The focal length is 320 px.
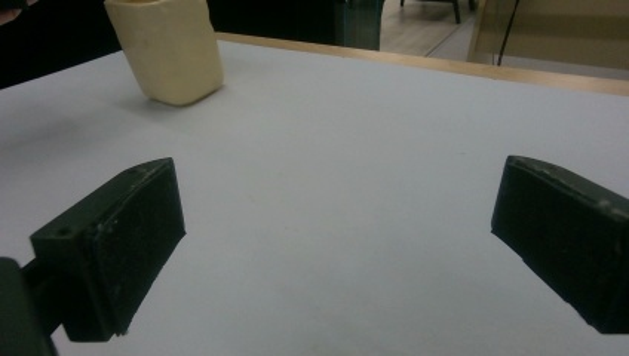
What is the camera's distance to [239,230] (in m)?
0.221

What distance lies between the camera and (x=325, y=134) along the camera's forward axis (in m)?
0.310

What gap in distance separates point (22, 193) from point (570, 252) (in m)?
0.364

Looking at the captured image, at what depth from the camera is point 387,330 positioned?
0.160 m

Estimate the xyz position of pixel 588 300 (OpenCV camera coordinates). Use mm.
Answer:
(56, 25, 65)

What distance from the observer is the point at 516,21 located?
4.255 ft

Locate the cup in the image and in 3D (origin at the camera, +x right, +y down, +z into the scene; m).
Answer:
(166, 48), at (-0.152, -0.134, 0.331)

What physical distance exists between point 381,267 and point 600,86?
1.277ft

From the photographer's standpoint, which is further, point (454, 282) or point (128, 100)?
point (128, 100)

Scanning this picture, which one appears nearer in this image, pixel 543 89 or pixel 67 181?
pixel 67 181

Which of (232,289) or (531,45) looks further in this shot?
(531,45)

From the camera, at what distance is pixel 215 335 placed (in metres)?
0.165

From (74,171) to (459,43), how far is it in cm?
290.6

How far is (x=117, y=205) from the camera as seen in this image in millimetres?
64

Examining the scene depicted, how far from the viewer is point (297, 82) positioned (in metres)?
0.413

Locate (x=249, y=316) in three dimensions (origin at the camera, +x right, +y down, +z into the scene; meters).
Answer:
(-0.034, 0.074, 0.172)

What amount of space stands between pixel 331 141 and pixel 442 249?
14.3 cm

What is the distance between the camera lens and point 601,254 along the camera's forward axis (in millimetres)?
62
